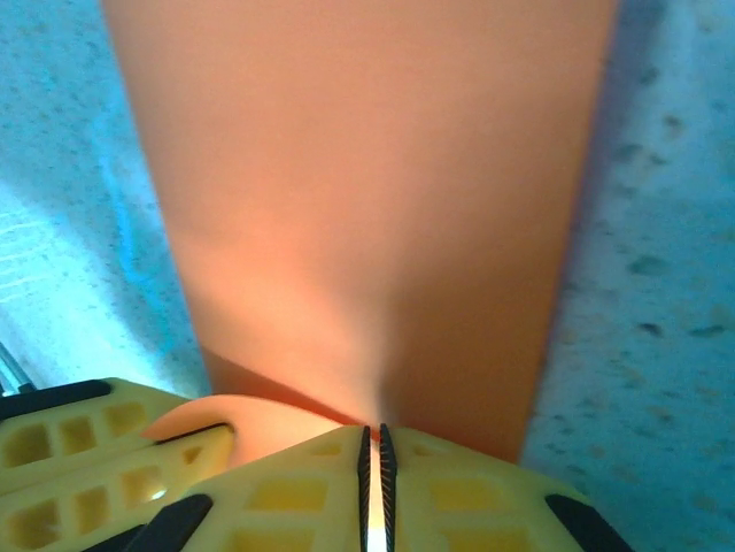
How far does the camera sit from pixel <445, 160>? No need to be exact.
Close to 67 millimetres.

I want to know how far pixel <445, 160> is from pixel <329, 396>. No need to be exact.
Roughly 66 millimetres.

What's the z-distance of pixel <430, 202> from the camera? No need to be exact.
Depth: 72 millimetres.

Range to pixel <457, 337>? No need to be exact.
Pixel <457, 337> sits about 77 millimetres away.

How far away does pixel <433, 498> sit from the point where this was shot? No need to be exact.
63 millimetres, roughly.

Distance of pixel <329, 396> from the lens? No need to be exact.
Approximately 109 millimetres.

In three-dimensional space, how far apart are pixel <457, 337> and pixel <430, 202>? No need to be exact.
Looks like 23 millimetres.

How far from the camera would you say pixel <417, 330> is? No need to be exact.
Approximately 83 millimetres.

